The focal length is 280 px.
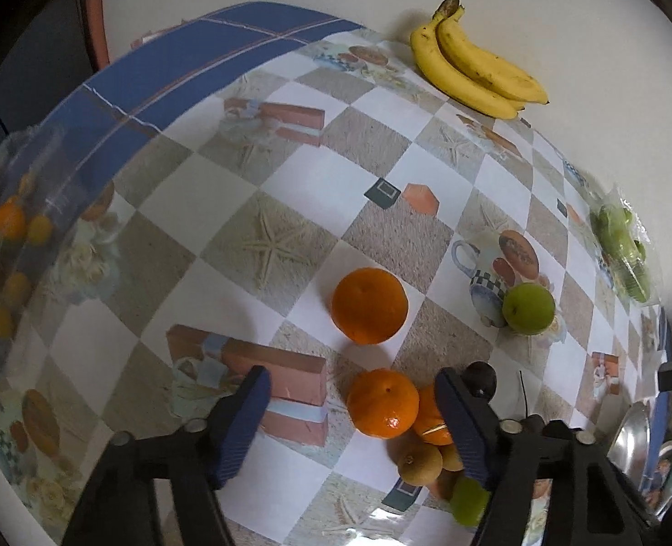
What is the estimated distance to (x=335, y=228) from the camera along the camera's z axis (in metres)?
0.177

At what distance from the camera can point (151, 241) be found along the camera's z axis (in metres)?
0.151

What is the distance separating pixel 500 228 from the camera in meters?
0.210

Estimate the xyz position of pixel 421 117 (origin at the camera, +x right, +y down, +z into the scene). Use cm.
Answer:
(8.1, -15.6, 23.8)

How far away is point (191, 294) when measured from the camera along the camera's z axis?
145 mm

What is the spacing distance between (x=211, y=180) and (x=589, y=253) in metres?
0.401

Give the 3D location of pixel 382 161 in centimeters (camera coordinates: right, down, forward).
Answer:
(3.6, -8.8, 20.6)

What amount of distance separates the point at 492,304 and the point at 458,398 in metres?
0.126

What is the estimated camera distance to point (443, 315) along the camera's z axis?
172mm

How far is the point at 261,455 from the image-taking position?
4.80 inches

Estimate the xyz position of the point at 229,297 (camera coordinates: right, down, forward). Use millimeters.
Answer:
(-60, 13, 150)

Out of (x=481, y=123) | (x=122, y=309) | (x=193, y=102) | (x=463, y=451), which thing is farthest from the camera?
(x=481, y=123)

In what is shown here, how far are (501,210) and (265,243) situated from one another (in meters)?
0.201

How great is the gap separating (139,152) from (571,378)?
16.71 inches

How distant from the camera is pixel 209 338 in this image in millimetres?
139

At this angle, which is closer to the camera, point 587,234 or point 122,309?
point 122,309

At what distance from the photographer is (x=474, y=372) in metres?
0.142

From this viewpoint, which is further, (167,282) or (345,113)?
(345,113)

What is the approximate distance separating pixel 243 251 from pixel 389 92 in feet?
0.735

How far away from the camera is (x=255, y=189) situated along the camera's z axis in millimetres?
176

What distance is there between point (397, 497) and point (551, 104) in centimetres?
51.0

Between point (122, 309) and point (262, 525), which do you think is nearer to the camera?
point (262, 525)

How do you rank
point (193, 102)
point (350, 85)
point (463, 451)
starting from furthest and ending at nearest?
1. point (350, 85)
2. point (193, 102)
3. point (463, 451)
